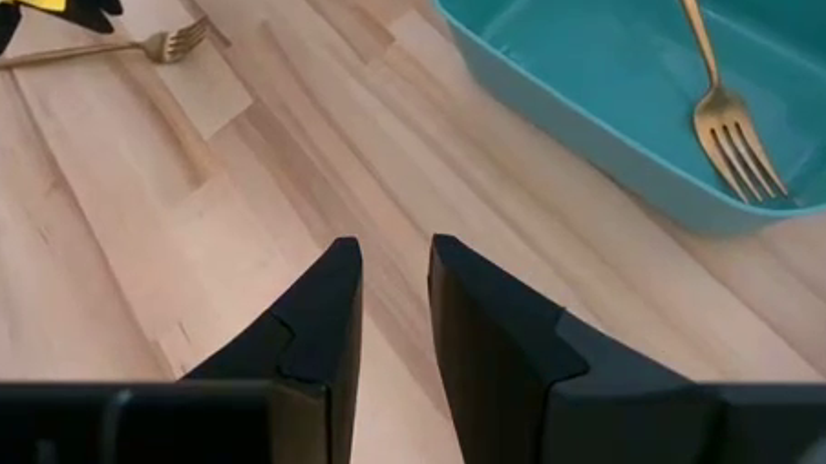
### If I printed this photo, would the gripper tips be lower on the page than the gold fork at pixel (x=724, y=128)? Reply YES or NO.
YES.

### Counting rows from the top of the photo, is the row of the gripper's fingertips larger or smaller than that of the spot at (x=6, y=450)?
The row number is smaller for the gripper's fingertips.

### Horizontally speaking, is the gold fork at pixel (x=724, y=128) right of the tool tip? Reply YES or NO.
YES

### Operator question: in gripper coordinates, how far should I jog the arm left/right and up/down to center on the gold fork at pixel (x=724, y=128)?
Move 18.3cm right and 3.7cm down.

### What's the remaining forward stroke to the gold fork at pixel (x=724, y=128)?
19.2cm in the pointing direction.

